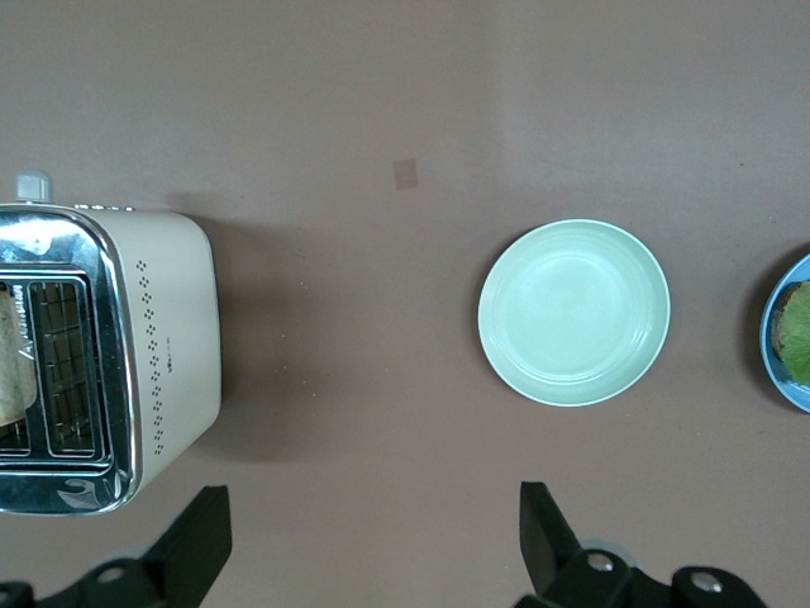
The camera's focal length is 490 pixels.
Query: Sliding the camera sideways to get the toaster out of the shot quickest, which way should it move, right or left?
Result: Right.
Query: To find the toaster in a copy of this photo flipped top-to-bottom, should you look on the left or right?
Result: Left.
